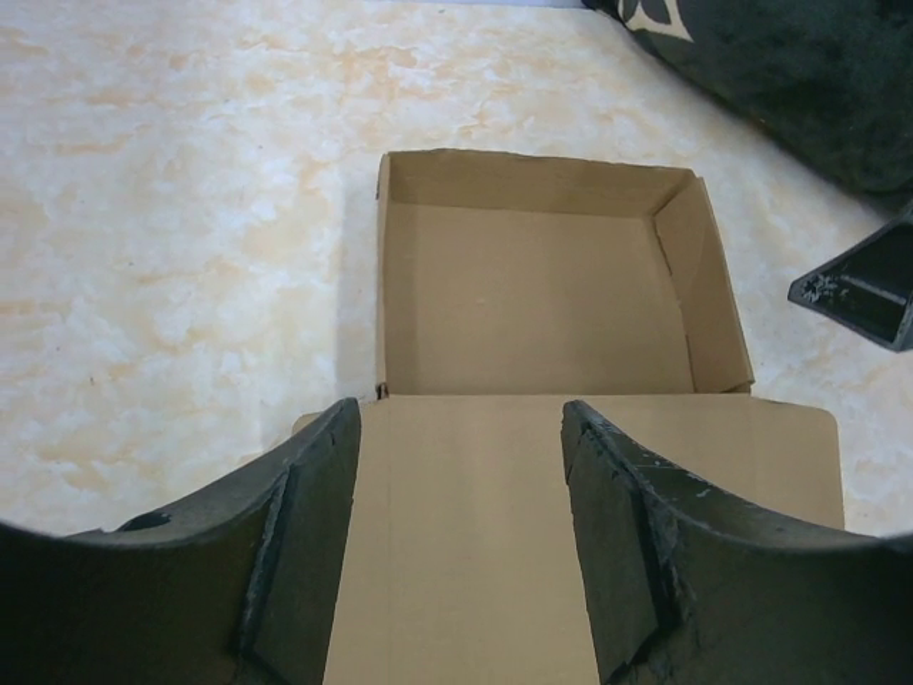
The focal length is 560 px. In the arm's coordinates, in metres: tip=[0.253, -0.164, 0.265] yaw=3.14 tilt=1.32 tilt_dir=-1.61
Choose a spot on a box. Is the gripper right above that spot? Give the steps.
Box: at (547, 284)
Going straight down, the gripper lands at: (415, 523)
Gap right in the image ≈ 0.103 m
Gap up in the image ≈ 0.198 m
Image right, in the arm's axes = (cos(yaw), sin(yaw)) = (cos(3.14), sin(3.14)) = (-1.000, 0.002)
Image up, in the arm's axes = (-sin(yaw), cos(yaw)) = (-0.002, -1.000)
Move = gap right · image right + gap up · image up = 0.103 · (-1.000, 0.002) + 0.198 · (-0.002, -1.000) = (-0.103, -0.198) m
Goal = tip + move = (0.253, -0.164) + (-0.103, -0.198) = (0.150, -0.362) m
Distance to move = √((-0.103)² + (-0.198)²) = 0.223 m
Lined up (within 0.02 m)? 0.223 ≥ 0.02, so no
